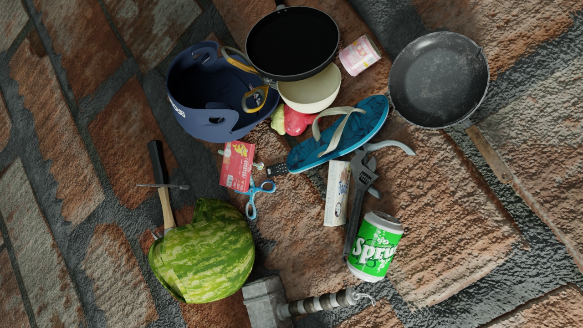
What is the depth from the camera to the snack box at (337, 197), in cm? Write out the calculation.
Edge pixels: (340, 160), (334, 226)
True size across the view ~ 15.3 cm
Size in the image = sqrt((340 - 334)**2 + (226 - 160)**2) = 66 px
Focal length ~ 420 px
Depth = focal length * true size / size in the image = 420 * 15.3 / 66 = 97.4 cm
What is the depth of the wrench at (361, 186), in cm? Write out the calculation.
Edge pixels: (356, 150), (347, 257)
True size across the view ~ 24.5 cm
Size in the image = sqrt((356 - 347)**2 + (257 - 150)**2) = 107 px
Depth = focal length * true size / size in the image = 420 * 24.5 / 107 = 96.2 cm
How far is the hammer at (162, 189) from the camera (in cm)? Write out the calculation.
Edge pixels: (153, 140), (171, 229)
True size across the view ~ 27.6 cm
Size in the image = sqrt((171 - 153)**2 + (229 - 140)**2) = 91 px
Depth = focal length * true size / size in the image = 420 * 27.6 / 91 = 127.4 cm
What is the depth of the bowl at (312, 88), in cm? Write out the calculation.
Edge pixels: (280, 97), (341, 75)
True size across the view ~ 15.3 cm
Size in the image = sqrt((341 - 280)**2 + (97 - 75)**2) = 65 px
Depth = focal length * true size / size in the image = 420 * 15.3 / 65 = 98.9 cm
